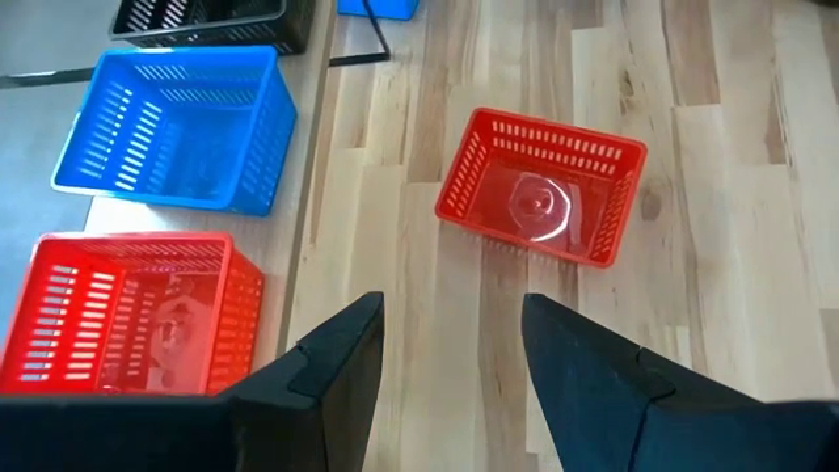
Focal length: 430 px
**In the picture, is moving to the blue basket at [178, 138] from the centre a move away from or towards the right edge?**
away from

**If the blue basket at [178, 138] were slid sideways to the farther side edge of the photo, which edge would it reach, left or right?**
right

